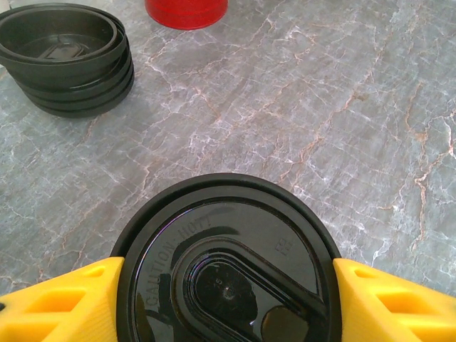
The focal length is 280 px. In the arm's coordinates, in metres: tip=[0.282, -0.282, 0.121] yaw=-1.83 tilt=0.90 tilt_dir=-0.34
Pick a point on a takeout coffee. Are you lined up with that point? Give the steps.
Takeout coffee: pixel (228, 271)
Where the gripper would land if lowered straight down: (228, 275)
Error right in the picture ≈ 0.000 m
Error up in the picture ≈ 0.001 m
Picture right, in the arm's axes = (cos(yaw), sin(yaw)) = (cos(-1.83), sin(-1.83)) = (-0.256, -0.967)
Picture up, in the arm's axes = (-sin(yaw), cos(yaw)) = (0.967, -0.256)
Move = error right × picture right + error up × picture up = 0.000 × (-0.256, -0.967) + 0.001 × (0.967, -0.256) = (0.001, 0.000) m
New position = tip + move = (0.282, -0.282) + (0.001, 0.000) = (0.283, -0.282) m
Distance to move = √(0.001² + 0.000²) = 0.001 m
Lined up (within 0.02 m)? 0.001 < 0.02, so yes
